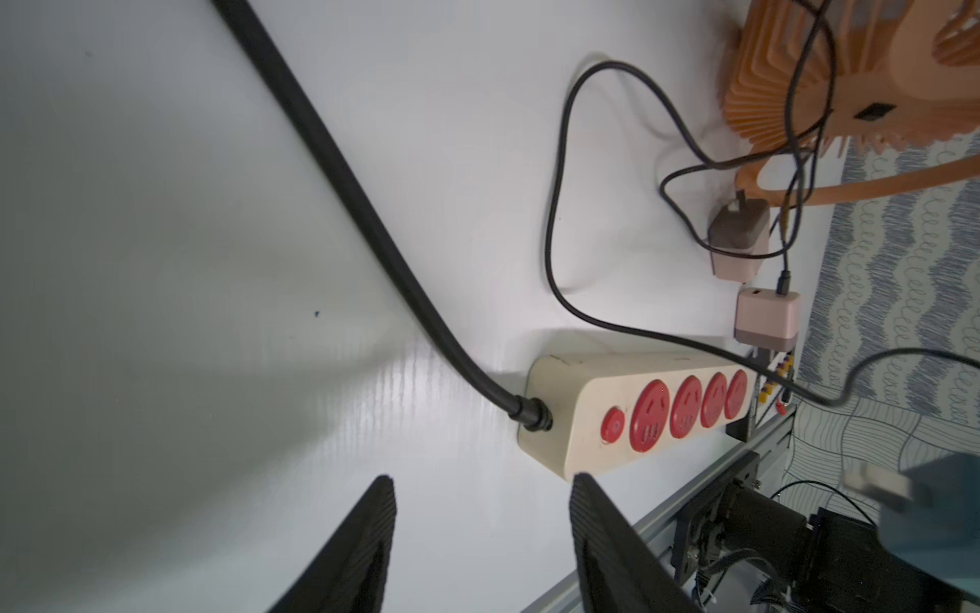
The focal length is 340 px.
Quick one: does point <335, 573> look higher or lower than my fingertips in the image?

lower

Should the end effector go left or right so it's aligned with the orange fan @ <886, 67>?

right

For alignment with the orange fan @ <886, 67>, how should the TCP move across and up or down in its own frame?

right by 0.199 m; up by 0.107 m

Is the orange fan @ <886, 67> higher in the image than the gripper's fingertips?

yes

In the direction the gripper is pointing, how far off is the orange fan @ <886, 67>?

0.137 m

